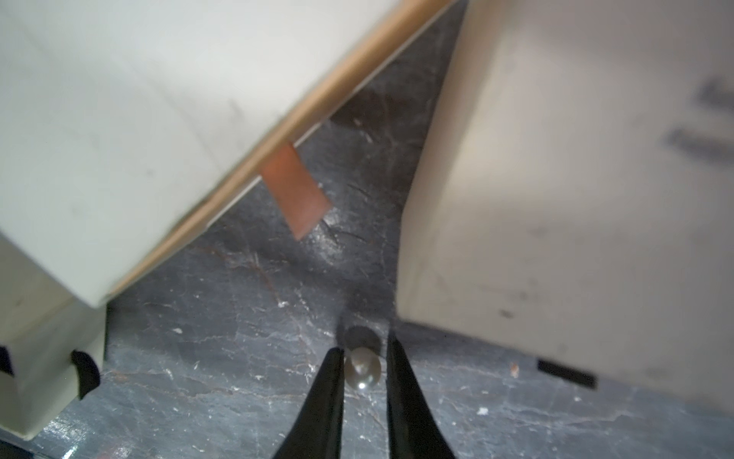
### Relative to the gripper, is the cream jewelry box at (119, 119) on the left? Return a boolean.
True

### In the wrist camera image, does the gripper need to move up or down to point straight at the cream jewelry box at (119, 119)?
The answer is up.

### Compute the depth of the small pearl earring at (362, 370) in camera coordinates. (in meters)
The small pearl earring at (362, 370) sits about 0.09 metres away.

